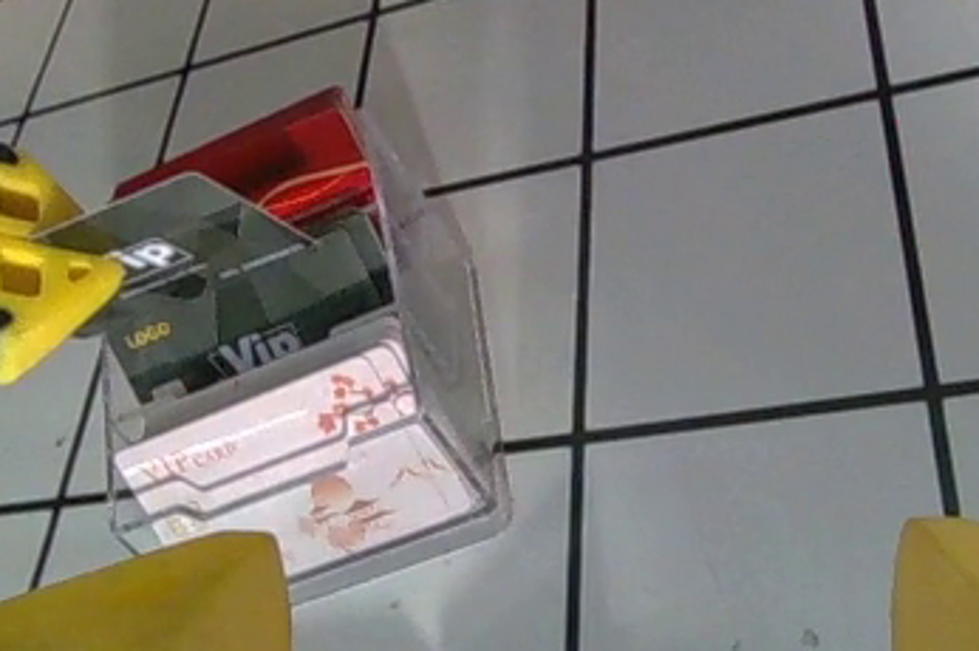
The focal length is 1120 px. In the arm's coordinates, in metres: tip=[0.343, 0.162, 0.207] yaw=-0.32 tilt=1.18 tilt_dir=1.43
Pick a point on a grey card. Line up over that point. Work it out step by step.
Grey card: at (196, 244)
Going straight down, the gripper lands: below the image
Offset right in the image ~ -0.150 m
Offset up in the image ~ 0.141 m
Image right, in the arm's axes = (cos(yaw), sin(yaw)) = (cos(-0.32), sin(-0.32)) = (0.949, -0.315)
Image up, in the arm's axes = (-sin(yaw), cos(yaw)) = (0.315, 0.949)
Move = offset right * image right + offset up * image up = -0.150 * (0.949, -0.315) + 0.141 * (0.315, 0.949) = (-0.098, 0.181) m
Target = tip + move = (0.343, 0.162) + (-0.098, 0.181) = (0.245, 0.343) m
Distance to move = sqrt((-0.098)**2 + 0.181**2) = 0.206 m
Lined up to begin with (within 0.02 m)? 0.206 >= 0.02, so no
